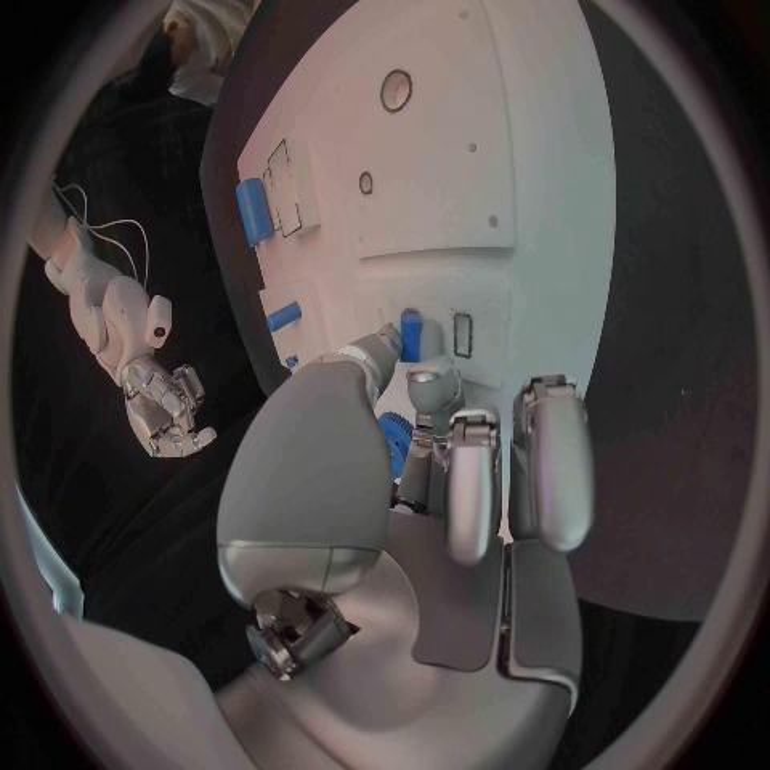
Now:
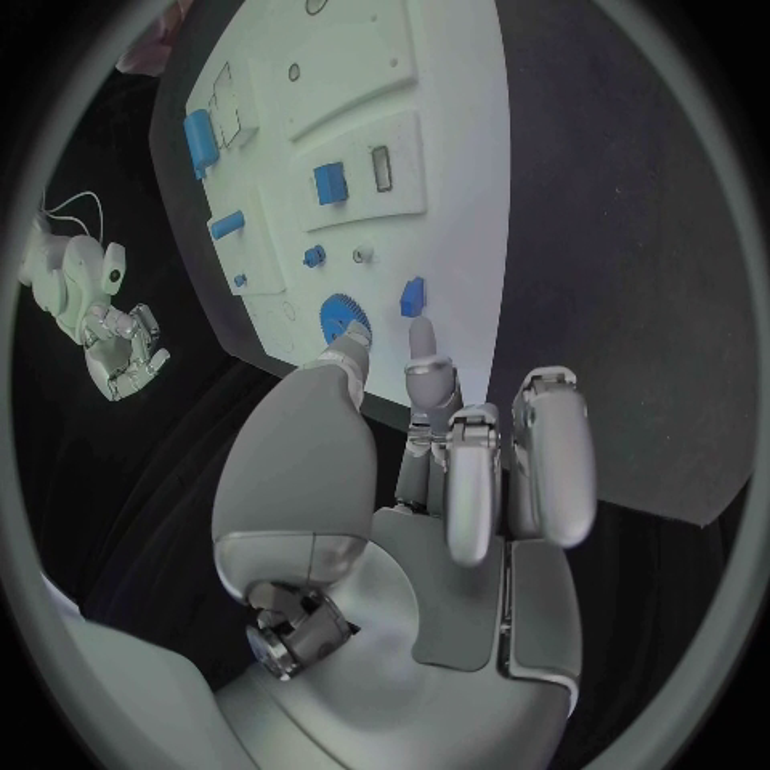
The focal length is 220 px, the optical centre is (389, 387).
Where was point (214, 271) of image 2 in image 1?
[262, 331]
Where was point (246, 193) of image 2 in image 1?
[304, 286]
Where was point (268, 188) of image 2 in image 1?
[329, 291]
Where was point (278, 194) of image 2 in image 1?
[340, 303]
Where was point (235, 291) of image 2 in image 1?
[283, 363]
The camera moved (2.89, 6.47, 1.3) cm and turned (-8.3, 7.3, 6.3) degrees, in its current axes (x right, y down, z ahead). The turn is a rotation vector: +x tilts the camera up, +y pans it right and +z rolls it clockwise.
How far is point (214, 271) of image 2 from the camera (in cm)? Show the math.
Same point in image 1: (262, 331)
Lens distortion: too large to triangulate
Depth ≈ 29.8 cm
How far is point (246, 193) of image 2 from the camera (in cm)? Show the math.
Same point in image 1: (304, 286)
Lens distortion: too large to triangulate
Depth ≈ 16.7 cm
